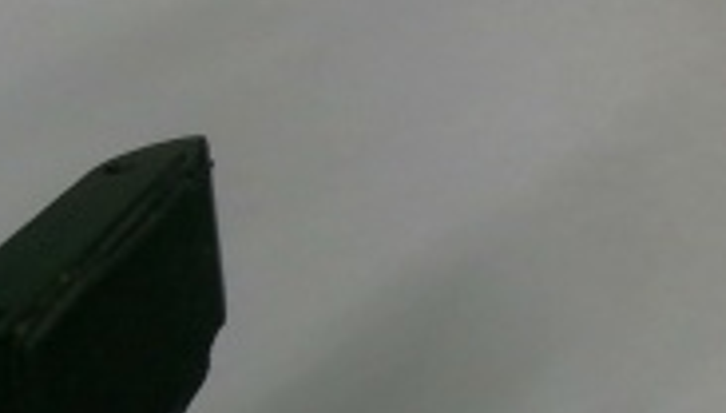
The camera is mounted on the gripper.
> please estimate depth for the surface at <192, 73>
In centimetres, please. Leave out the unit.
17.5
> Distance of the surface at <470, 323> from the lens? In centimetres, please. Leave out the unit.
15.0
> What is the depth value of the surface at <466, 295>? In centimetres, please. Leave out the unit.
15.2
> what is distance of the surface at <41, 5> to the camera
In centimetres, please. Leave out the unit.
18.3
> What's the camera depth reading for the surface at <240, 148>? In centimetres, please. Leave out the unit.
16.7
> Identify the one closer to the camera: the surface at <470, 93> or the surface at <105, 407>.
surface at <105, 407>
